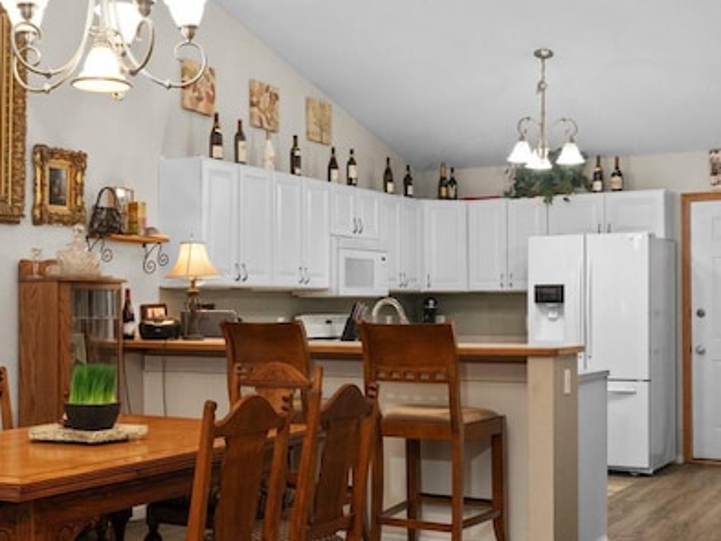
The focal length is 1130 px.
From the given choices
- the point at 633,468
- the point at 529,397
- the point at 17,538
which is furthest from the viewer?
the point at 633,468

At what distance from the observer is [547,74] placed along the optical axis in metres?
7.58

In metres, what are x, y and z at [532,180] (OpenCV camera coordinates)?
(1.33, -0.69, 8.83)

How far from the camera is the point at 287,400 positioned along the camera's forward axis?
2976 millimetres

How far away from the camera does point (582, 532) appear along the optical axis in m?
5.28

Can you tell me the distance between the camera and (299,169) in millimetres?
7644

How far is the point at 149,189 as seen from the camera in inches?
250

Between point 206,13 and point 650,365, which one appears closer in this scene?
point 206,13

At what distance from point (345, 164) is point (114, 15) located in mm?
4630

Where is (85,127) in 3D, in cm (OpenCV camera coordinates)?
(-145, -76, 592)

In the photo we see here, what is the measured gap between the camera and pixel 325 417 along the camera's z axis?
3.18 m

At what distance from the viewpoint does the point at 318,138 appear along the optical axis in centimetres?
798

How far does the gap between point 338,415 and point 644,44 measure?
4565mm

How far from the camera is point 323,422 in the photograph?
3204mm

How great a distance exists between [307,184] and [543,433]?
2970 mm

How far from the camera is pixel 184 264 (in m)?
5.98

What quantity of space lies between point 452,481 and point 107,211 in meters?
2.32

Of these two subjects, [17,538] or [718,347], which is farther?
[718,347]

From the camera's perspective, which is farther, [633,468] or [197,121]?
[633,468]

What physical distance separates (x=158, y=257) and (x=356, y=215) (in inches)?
78.0

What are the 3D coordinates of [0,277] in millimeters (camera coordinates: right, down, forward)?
(-1733, 35, 5367)

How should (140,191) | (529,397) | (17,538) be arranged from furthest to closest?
(140,191)
(529,397)
(17,538)

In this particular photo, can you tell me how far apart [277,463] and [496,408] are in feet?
7.53
